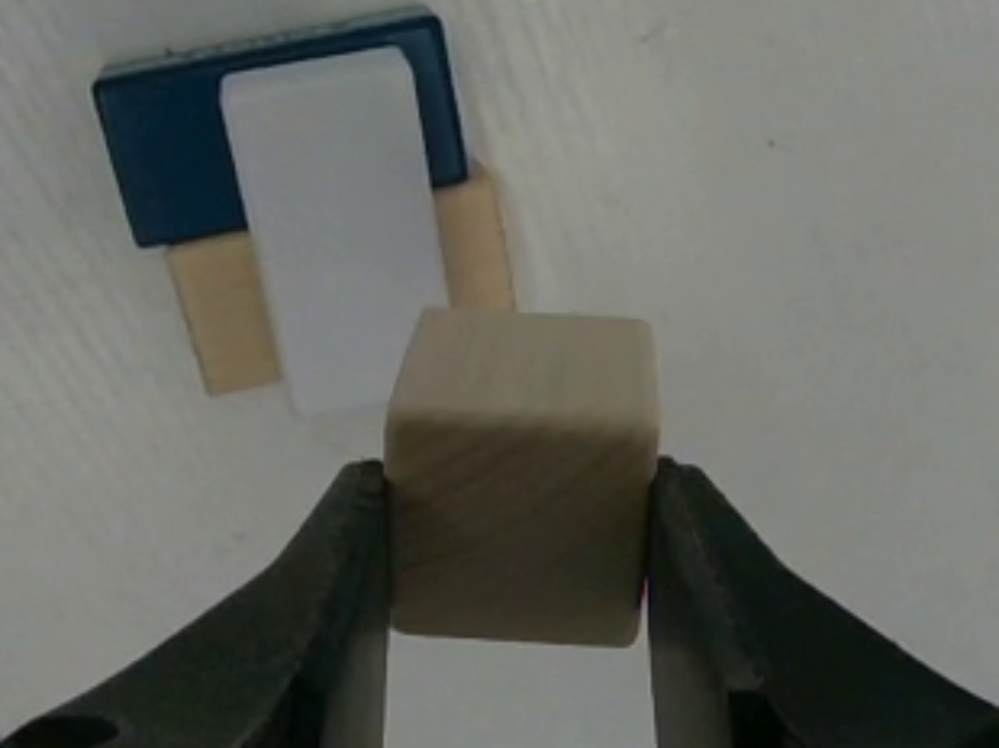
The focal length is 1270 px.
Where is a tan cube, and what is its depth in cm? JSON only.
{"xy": [523, 433], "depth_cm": 12.9}
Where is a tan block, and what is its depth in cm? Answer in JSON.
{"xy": [214, 272], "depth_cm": 21.9}
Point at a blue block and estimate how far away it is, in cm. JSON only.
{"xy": [156, 108], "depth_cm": 20.6}
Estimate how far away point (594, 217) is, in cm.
24.6
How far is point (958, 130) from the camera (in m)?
0.26
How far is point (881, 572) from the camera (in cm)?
29.6
